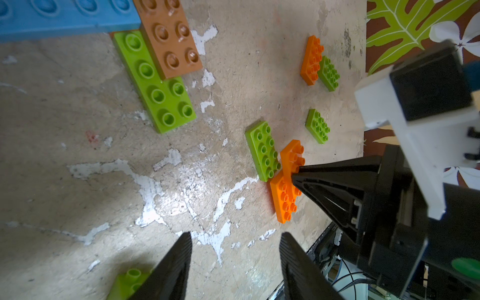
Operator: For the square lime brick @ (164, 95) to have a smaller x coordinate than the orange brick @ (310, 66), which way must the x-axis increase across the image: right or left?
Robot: Right
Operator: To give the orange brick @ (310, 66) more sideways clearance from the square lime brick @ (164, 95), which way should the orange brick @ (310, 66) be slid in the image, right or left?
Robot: Right
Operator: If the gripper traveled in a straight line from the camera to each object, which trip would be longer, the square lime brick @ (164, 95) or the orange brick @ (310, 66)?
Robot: The orange brick
